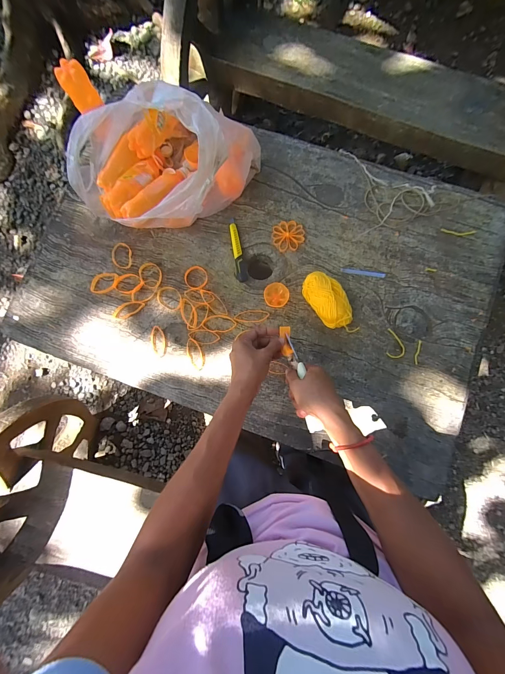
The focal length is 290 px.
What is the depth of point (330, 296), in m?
0.516
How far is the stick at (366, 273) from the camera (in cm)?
57.4
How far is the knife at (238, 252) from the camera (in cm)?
58.9
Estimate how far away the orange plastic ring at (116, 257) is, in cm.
60.1
